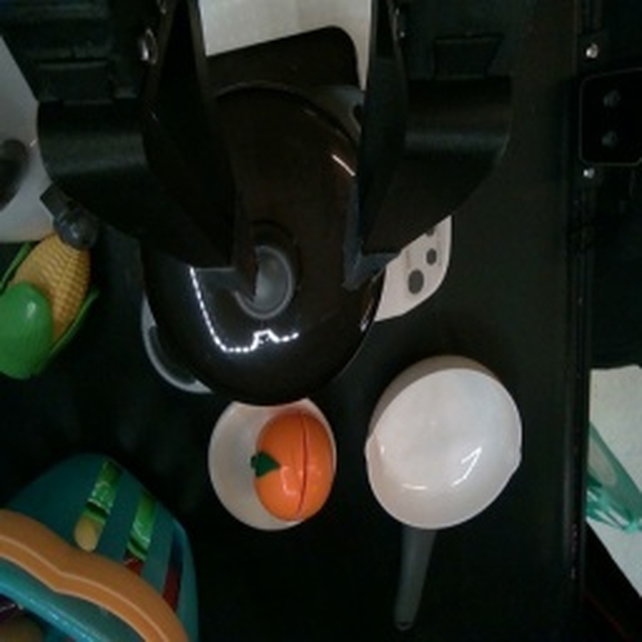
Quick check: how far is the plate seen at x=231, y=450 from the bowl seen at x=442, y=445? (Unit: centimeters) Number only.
17.4
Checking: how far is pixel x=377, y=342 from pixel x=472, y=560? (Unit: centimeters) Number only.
21.3
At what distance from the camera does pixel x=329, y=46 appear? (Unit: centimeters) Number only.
22.6
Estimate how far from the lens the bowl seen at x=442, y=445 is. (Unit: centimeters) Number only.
33.0
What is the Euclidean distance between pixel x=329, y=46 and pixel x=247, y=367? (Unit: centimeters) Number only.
14.6
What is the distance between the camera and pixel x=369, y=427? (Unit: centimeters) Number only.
30.4
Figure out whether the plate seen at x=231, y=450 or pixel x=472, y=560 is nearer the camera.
plate seen at x=231, y=450
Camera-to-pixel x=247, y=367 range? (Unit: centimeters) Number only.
19.2
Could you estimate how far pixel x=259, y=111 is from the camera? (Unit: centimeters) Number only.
16.7
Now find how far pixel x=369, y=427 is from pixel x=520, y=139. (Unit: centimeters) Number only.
18.8
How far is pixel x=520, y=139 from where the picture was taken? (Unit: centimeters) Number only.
27.1
